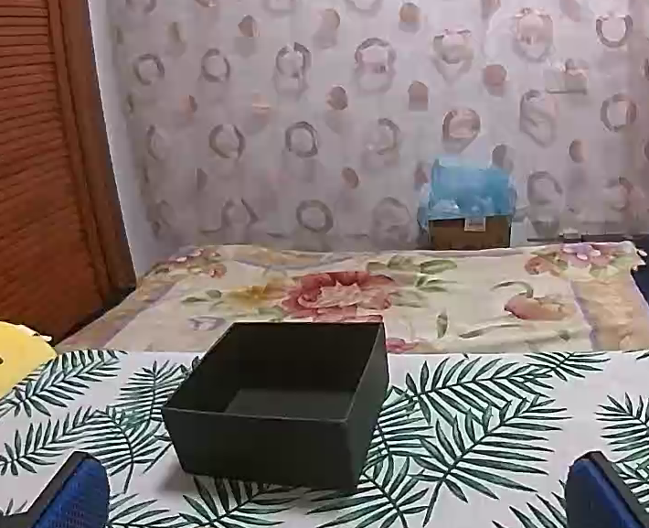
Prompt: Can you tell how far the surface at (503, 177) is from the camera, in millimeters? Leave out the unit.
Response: 2097

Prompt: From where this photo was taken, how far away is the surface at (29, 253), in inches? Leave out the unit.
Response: 47.8

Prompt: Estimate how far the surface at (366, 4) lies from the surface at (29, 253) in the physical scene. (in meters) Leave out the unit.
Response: 1.538

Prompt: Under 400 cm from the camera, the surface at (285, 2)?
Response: yes

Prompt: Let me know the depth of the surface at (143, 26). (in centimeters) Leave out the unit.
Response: 220.0

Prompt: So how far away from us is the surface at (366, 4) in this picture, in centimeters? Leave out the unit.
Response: 202.9

